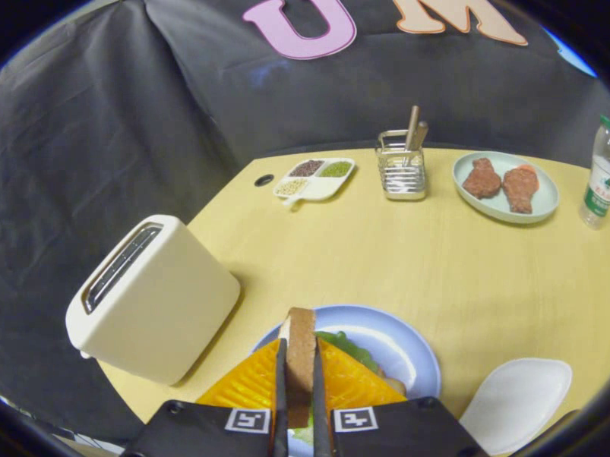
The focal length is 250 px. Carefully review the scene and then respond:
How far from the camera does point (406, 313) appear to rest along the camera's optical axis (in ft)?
0.836

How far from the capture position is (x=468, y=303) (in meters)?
0.234

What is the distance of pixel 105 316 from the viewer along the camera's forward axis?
0.162 metres

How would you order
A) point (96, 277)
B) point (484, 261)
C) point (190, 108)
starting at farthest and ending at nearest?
point (190, 108) > point (484, 261) > point (96, 277)

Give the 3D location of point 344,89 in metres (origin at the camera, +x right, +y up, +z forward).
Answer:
(0.103, 0.423, 0.557)

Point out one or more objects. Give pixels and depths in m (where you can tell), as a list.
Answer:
- leafy greens (353, 348)
- cream toaster (152, 297): 0.209 m
- blue plate (399, 344): 0.215 m
- water bottle (600, 173)
- yellow table (418, 260): 0.306 m
- empty white tray (516, 404)

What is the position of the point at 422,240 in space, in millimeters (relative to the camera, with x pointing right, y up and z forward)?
(168, -17, 328)

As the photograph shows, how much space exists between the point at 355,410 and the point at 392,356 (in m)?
0.179

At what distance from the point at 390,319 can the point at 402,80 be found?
0.599 meters

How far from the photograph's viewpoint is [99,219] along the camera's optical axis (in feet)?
1.800

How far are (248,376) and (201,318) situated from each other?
0.688 ft

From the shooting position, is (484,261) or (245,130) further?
(245,130)

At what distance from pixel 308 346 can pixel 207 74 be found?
2.894ft

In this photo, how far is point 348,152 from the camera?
1.955 ft

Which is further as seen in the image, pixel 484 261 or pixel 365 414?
pixel 484 261

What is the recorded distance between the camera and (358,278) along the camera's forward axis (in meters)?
0.315

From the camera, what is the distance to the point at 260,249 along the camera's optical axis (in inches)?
16.25

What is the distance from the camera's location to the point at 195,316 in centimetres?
25.8
